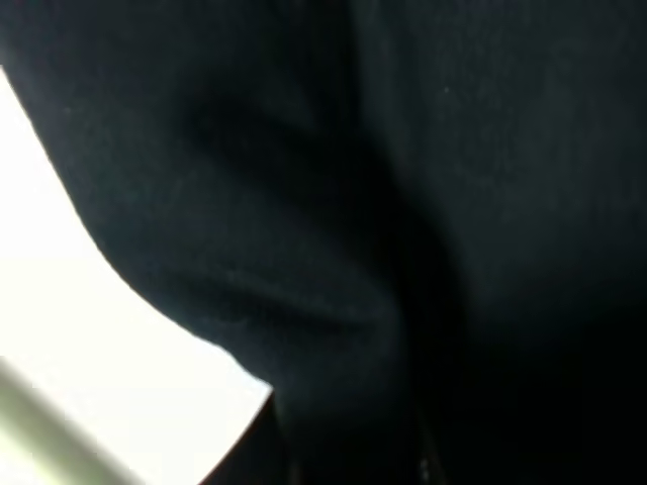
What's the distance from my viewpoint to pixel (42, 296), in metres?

0.142

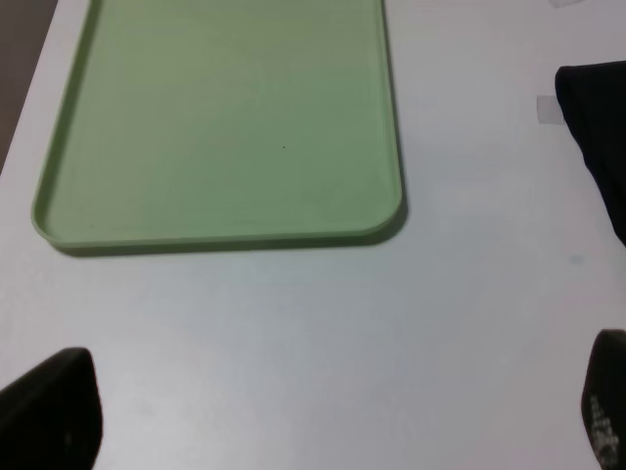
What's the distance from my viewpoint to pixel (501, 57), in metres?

0.477

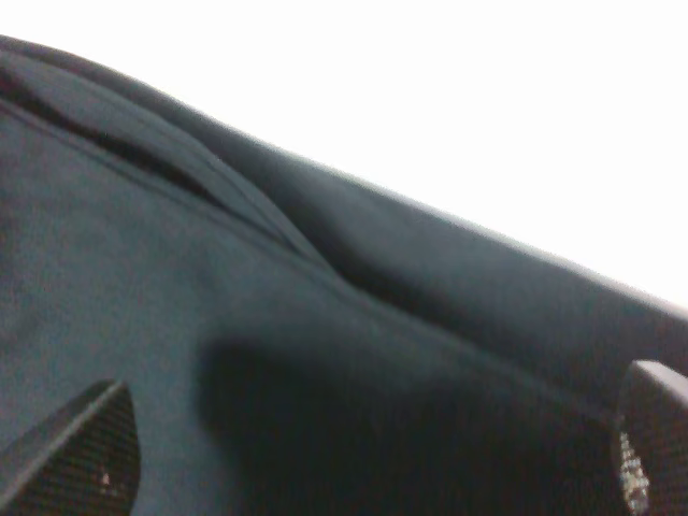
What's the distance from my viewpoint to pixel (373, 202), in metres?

0.180

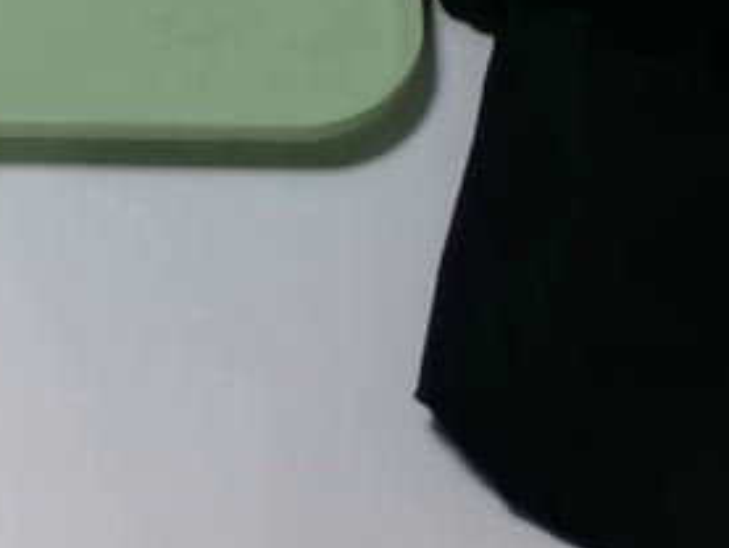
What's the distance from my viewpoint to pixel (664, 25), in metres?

0.416

